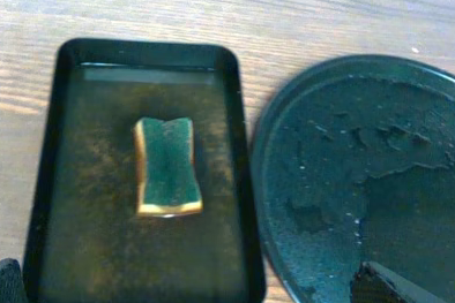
the tray at (120,266) sideways distance from gripper: left: 6 centimetres
